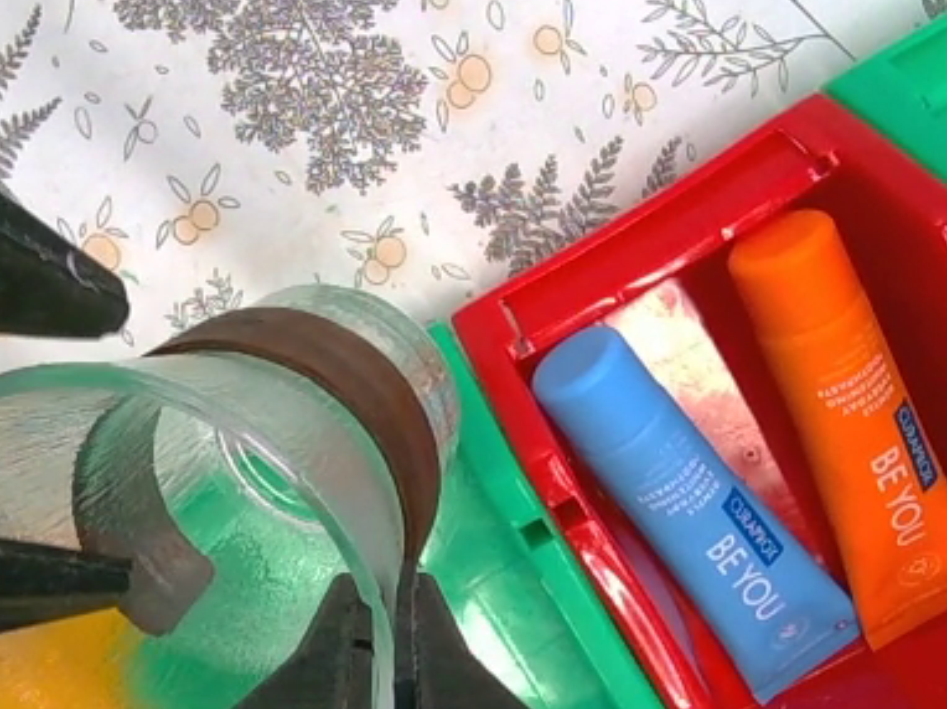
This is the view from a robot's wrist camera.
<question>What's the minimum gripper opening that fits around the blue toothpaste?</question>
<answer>My estimate is 31 millimeters.</answer>
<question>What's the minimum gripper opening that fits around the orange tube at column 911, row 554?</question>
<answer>I'd put it at 30 millimeters.</answer>
